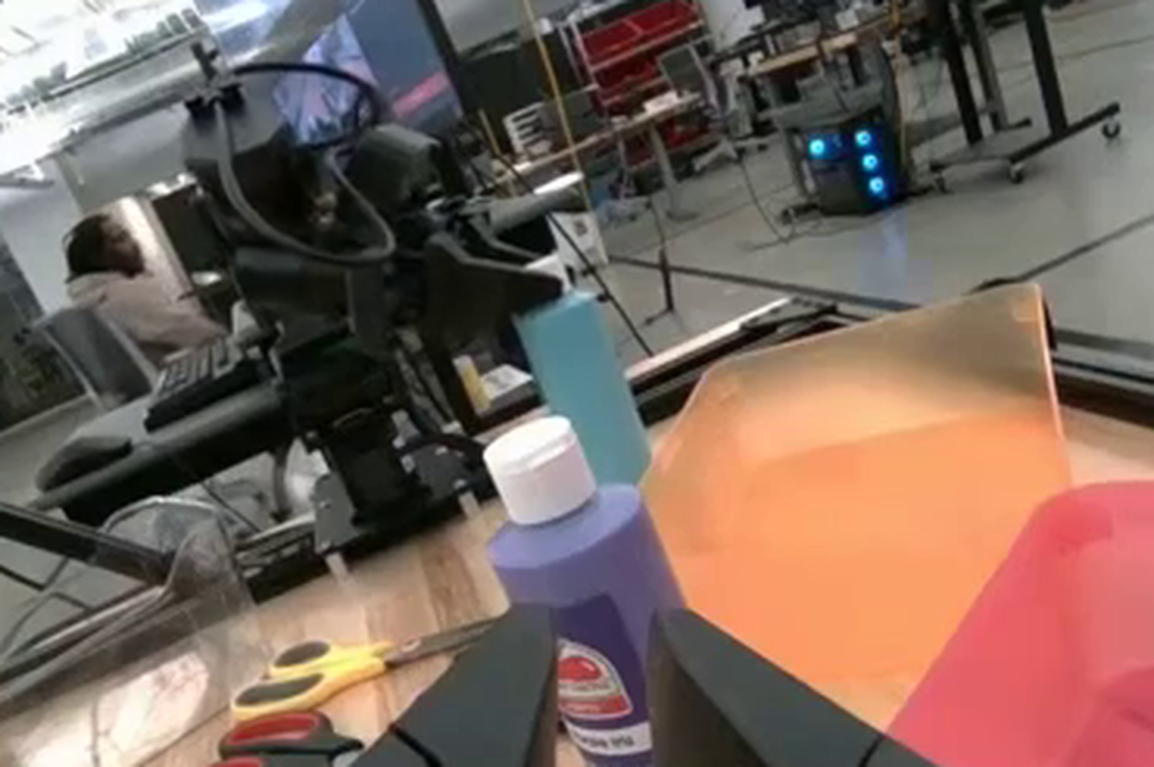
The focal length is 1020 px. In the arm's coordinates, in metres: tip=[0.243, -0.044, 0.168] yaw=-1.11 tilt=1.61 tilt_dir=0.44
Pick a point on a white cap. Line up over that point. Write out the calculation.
White cap: at (541, 469)
Spot straight below the gripper: below the image
Error right in the image ≈ -0.014 m
Error up in the image ≈ 0.174 m
Image right, in the arm's axes = (cos(yaw), sin(yaw)) = (cos(-1.11), sin(-1.11)) = (0.445, -0.896)
Image up, in the arm's axes = (-sin(yaw), cos(yaw)) = (0.896, 0.445)
Move = error right × image right + error up × image up = -0.014 × (0.445, -0.896) + 0.174 × (0.896, 0.445) = (0.150, 0.090) m
Goal = tip + move = (0.243, -0.044) + (0.150, 0.090) = (0.393, 0.046) m
Distance to move = √(0.150² + 0.090²) = 0.175 m
Lined up to begin with (within 0.02 m)? 0.175 ≥ 0.02, so no
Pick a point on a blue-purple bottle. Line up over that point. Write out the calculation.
Blue-purple bottle: at (575, 550)
Spot straight below the gripper: below the image
Error right in the image ≈ -0.012 m
Error up in the image ≈ 0.162 m
Image right, in the arm's axes = (cos(yaw), sin(yaw)) = (cos(-1.11), sin(-1.11)) = (0.445, -0.896)
Image up, in the arm's axes = (-sin(yaw), cos(yaw)) = (0.896, 0.445)
Move = error right × image right + error up × image up = -0.012 × (0.445, -0.896) + 0.162 × (0.896, 0.445) = (0.140, 0.083) m
Goal = tip + move = (0.243, -0.044) + (0.140, 0.083) = (0.383, 0.039) m
Distance to move = √(0.140² + 0.083²) = 0.163 m
Lined up to begin with (within 0.02 m)? 0.163 ≥ 0.02, so no
